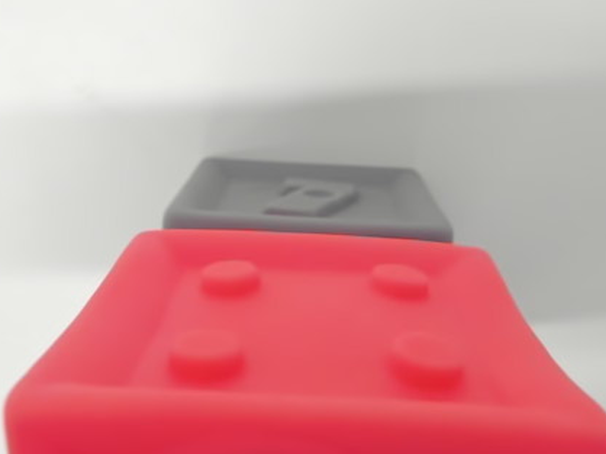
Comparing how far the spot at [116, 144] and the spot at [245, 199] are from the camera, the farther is the spot at [116, 144].
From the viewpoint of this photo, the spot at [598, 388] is 202 mm away.
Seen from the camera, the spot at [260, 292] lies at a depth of 90 mm.
